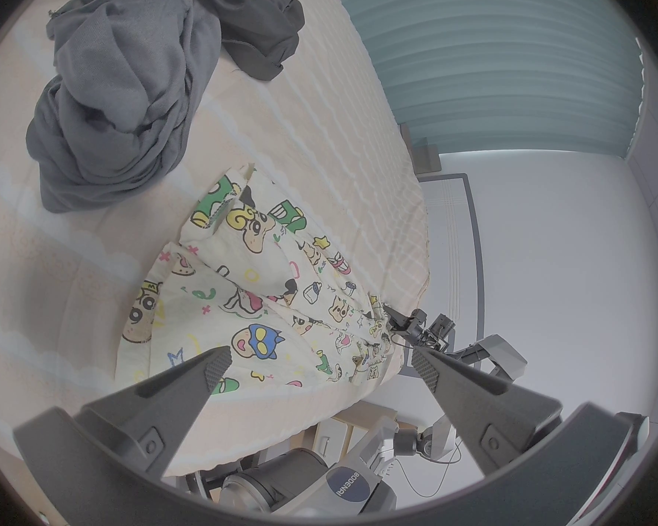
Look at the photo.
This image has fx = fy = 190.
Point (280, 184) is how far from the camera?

0.208 metres

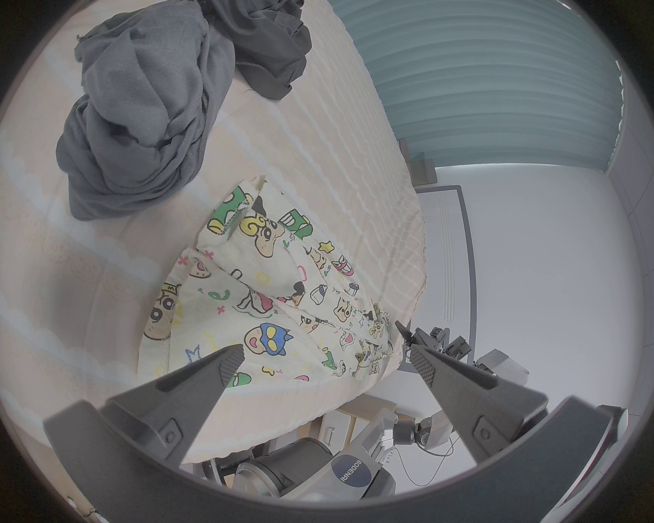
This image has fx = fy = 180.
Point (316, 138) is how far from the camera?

0.262 metres

